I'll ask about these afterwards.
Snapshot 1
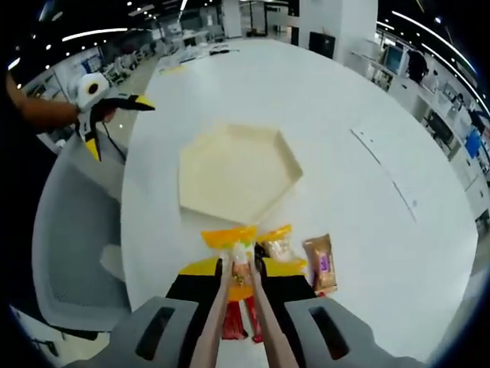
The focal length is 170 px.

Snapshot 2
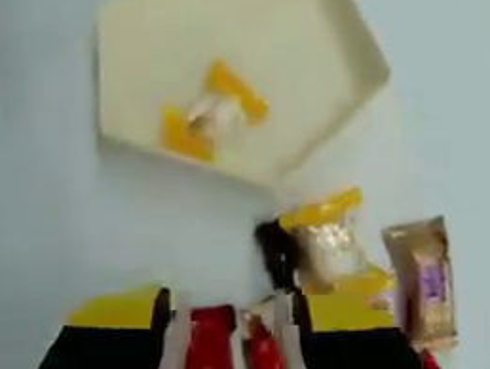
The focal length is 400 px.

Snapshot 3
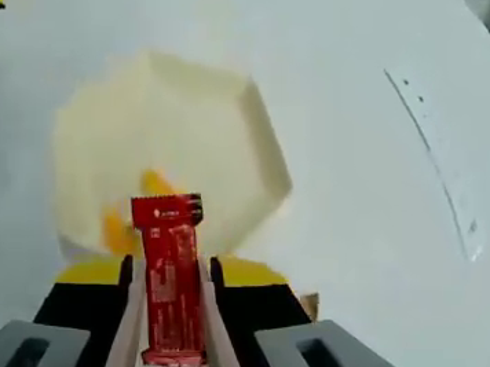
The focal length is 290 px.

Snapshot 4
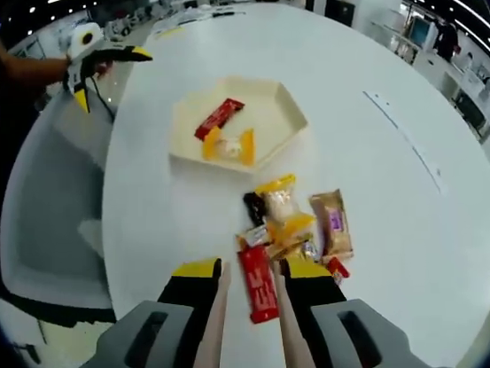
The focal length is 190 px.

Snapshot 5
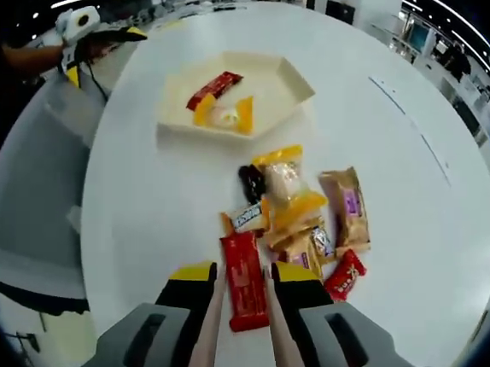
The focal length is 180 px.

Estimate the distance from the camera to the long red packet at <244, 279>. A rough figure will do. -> 13 cm
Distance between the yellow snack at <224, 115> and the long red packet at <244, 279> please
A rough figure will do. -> 17 cm
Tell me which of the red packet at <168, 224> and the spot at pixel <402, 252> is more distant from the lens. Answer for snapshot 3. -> the spot at pixel <402, 252>
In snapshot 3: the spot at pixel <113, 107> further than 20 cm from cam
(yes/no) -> yes
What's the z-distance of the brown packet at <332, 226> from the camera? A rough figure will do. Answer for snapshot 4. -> 19 cm
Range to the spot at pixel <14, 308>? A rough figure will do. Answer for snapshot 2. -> 23 cm
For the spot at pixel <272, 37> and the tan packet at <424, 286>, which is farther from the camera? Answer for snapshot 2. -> the spot at pixel <272, 37>
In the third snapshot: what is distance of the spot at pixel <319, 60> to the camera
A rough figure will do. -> 34 cm
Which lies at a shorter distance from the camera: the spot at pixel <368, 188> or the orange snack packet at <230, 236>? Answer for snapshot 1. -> the orange snack packet at <230, 236>
